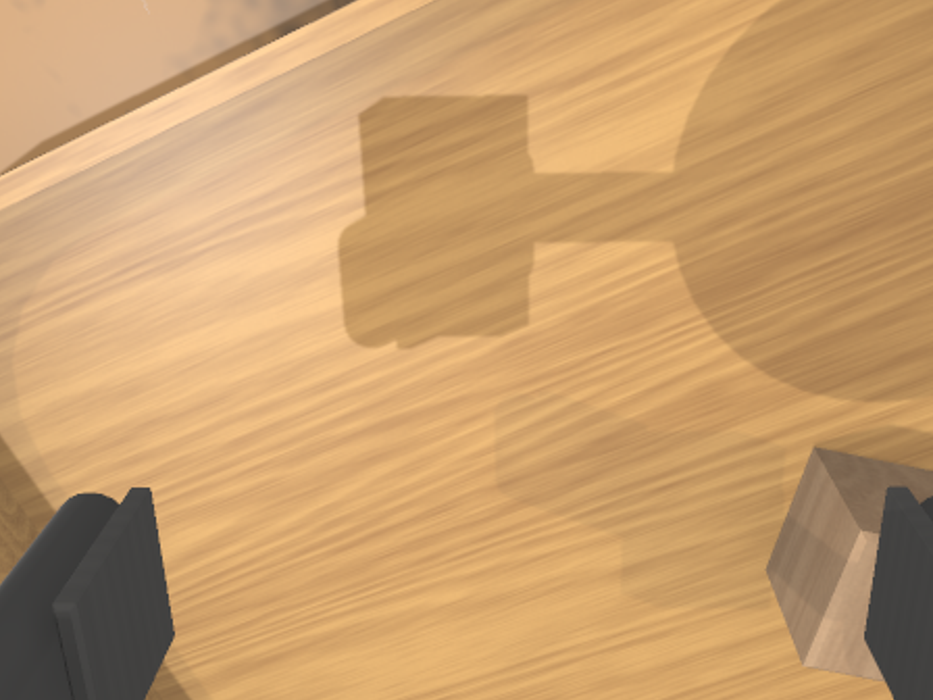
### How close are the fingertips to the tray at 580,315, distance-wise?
59 millimetres

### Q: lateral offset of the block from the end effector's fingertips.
51 millimetres to the right

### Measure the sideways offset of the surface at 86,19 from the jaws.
66 millimetres to the left

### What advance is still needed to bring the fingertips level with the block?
35 millimetres

